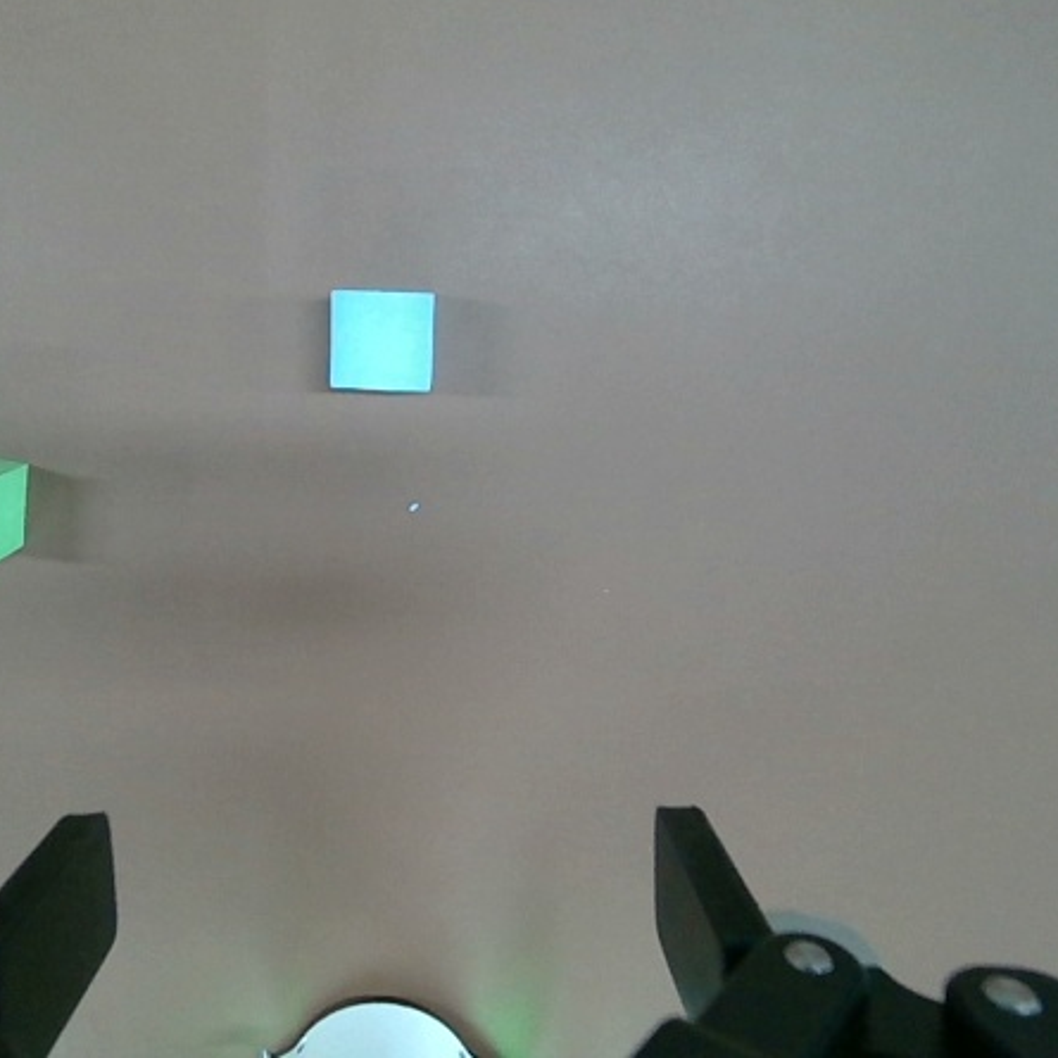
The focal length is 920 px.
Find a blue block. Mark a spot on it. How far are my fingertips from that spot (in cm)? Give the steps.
Where the fingertips would meet: pixel (384, 826), depth ≈ 16.4 cm
Blue block: pixel (379, 331), depth ≈ 55.0 cm
Forward = object depth - fingertip depth = 55.0 - 16.4 = 38.6 cm
Right of the fingertips ≈ -2.9 cm
Down from the fingertips ≈ -15.5 cm
Total distance = √(forward² + right² + down²) = √(38.6² + (-2.9)² + (-15.5)²) = 41.7 cm
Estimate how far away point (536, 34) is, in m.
0.57
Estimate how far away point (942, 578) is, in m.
0.64
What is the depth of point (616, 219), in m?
0.59
